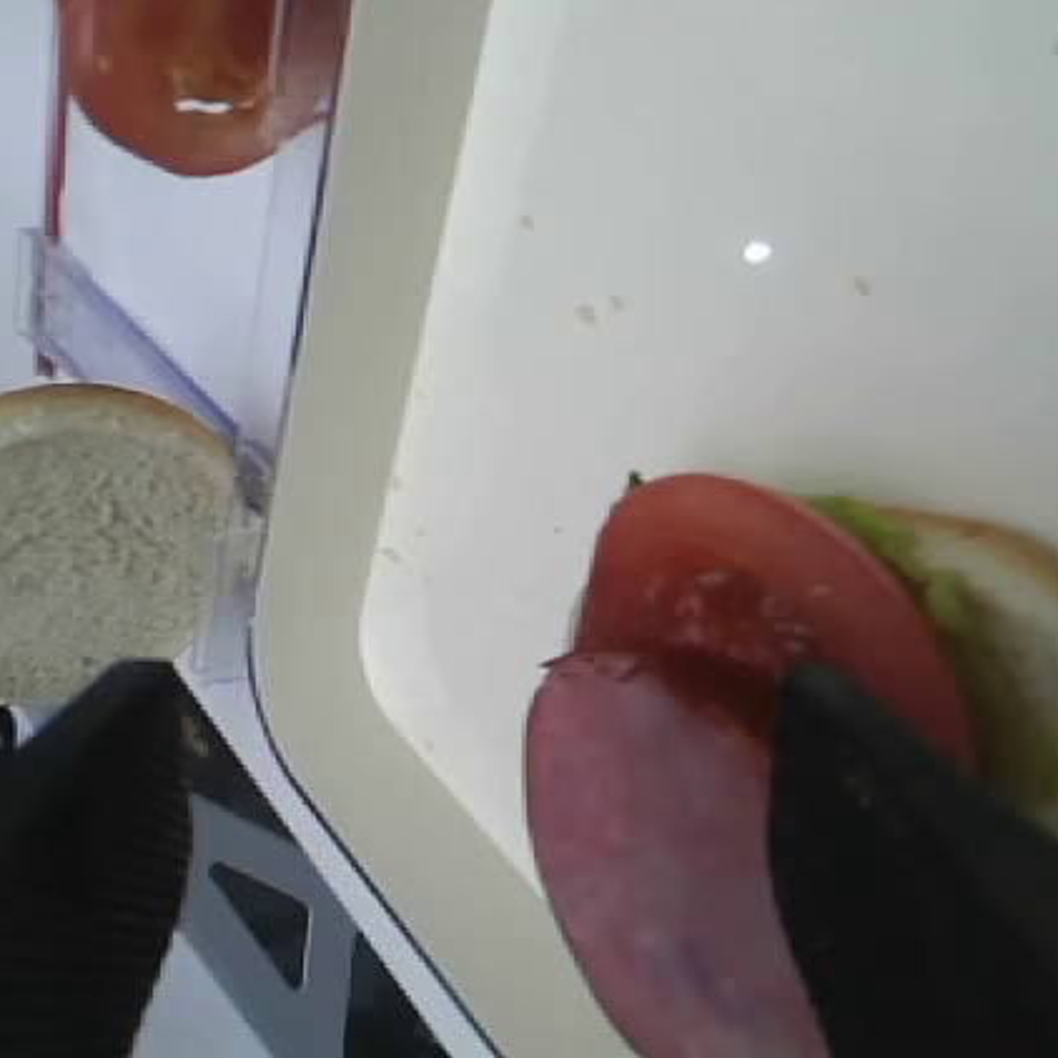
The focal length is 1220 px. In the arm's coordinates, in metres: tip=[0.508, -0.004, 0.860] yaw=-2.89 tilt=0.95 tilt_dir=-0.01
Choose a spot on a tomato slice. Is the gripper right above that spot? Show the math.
Tomato slice: at (750, 585)
Spot straight below the gripper: (734, 674)
Offset right in the picture ≈ -0.007 m
Offset up in the picture ≈ 0.007 m
Picture right, in the arm's axes = (cos(yaw), sin(yaw)) = (cos(-2.89), sin(-2.89)) = (-0.969, -0.249)
Picture up, in the arm's axes = (-sin(yaw), cos(yaw)) = (0.249, -0.969)
Move = offset right · picture right + offset up · picture up = -0.007 · (-0.969, -0.249) + 0.007 · (0.249, -0.969) = (0.009, -0.005) m
Goal = tip + move = (0.508, -0.004) + (0.009, -0.005) = (0.517, -0.009) m
Distance to move = √(0.009² + (-0.005)²) = 0.010 m
Lined up (within 0.02 m)? 0.010 < 0.02, so yes
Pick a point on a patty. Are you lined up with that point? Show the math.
Patty: at (663, 861)
Spot straight below the gripper: (734, 674)
Offset right in the picture ≈ -0.010 m
Offset up in the picture ≈ -0.028 m
Picture right, in the arm's axes = (cos(yaw), sin(yaw)) = (cos(-2.89), sin(-2.89)) = (-0.969, -0.249)
Picture up, in the arm's axes = (-sin(yaw), cos(yaw)) = (0.249, -0.969)
Move = offset right · picture right + offset up · picture up = -0.010 · (-0.969, -0.249) + (-0.028) · (0.249, -0.969) = (0.003, 0.030) m
Goal = tip + move = (0.508, -0.004) + (0.003, 0.030) = (0.511, 0.026) m
Distance to move = √(0.003² + 0.030²) = 0.030 m
Lined up (within 0.02 m)? 0.030 ≥ 0.02, so no
